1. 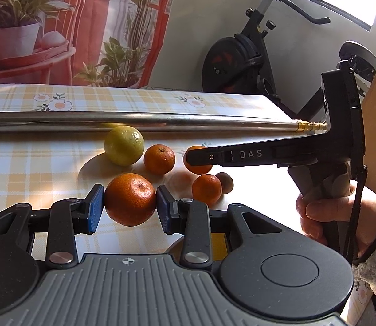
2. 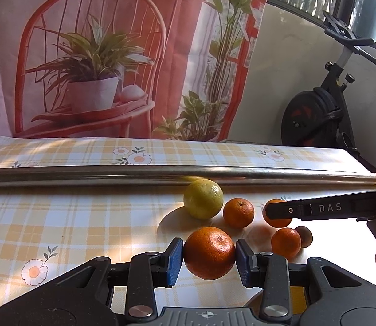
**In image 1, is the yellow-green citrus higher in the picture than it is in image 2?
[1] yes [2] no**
1

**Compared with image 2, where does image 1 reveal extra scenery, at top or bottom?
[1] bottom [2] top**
1

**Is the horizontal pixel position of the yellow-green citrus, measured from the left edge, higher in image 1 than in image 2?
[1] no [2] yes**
1

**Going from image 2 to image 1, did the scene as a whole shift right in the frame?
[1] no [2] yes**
1

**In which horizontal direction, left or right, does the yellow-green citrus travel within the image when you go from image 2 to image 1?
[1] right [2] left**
2

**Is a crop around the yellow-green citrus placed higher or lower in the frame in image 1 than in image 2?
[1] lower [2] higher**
2

